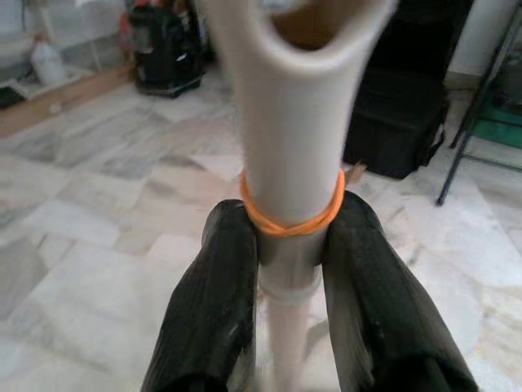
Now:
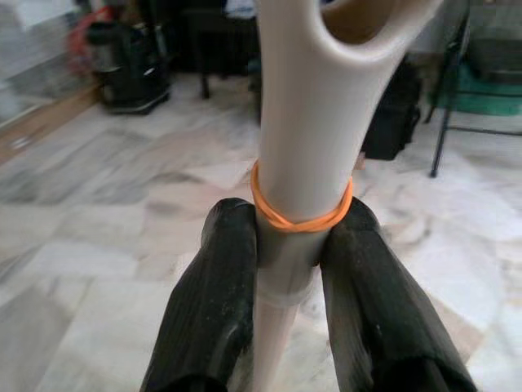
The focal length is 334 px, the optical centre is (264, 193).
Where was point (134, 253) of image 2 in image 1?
[120, 225]
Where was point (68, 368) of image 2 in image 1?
[31, 316]
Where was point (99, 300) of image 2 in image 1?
[76, 261]
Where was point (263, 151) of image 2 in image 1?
moved
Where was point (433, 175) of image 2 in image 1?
[439, 202]
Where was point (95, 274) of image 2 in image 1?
[80, 237]
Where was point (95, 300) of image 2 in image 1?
[72, 260]
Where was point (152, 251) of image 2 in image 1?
[136, 226]
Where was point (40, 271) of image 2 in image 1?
[35, 225]
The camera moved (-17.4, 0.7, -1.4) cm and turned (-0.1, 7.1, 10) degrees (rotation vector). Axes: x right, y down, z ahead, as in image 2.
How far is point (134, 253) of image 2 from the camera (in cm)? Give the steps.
In image 1: (120, 225)
Lens distortion: small
Without the rotation = (120, 225) rotated by (0.1, -7.1, -10) degrees = (77, 256)
Parallax in x = 77 - 134 = -57 px
Pixels from centre = 77 - 264 = -187 px
Depth = (focal length * move right - pixels from centre * move ahead) / parallax = (334 * (-17.4) - (-187) * (-1.4)) / (-57) = (-5811.6 - 261.8) / (-57) = -6073.4 / (-57) = 106.6 cm
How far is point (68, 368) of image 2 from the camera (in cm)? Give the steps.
In image 1: (31, 316)
Lens distortion: small
Without the rotation = (31, 316) rotated by (0.1, -7.1, -10) degrees = (-8, 374)
Parallax in x = -8 - 68 = -76 px
Pixels from centre = -8 - 264 = -272 px
Depth = (focal length * move right - pixels from centre * move ahead) / parallax = (334 * (-17.4) - (-272) * (-1.4)) / (-76) = (-5811.6 - 380.8) / (-76) = -6192.4 / (-76) = 81.5 cm
